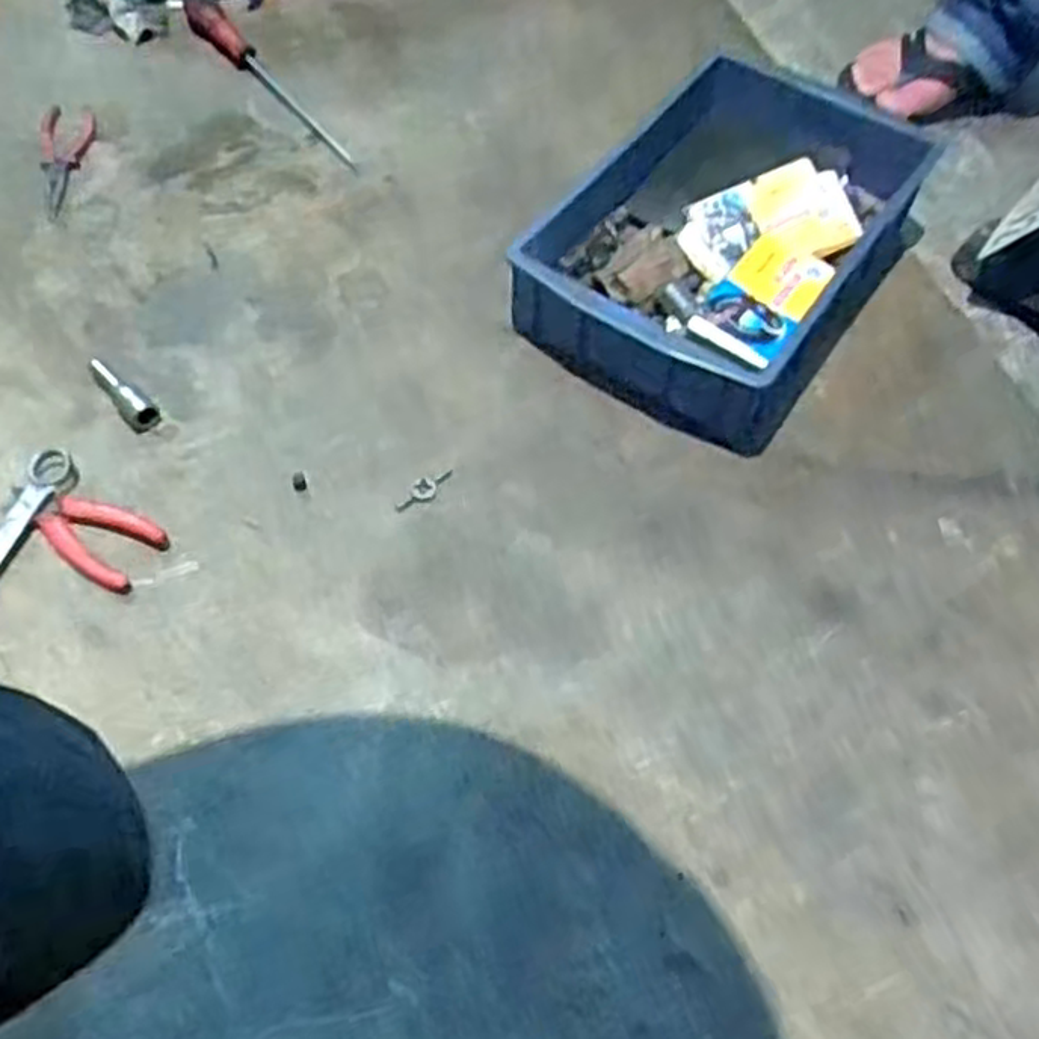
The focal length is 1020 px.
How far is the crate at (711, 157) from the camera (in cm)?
89.4
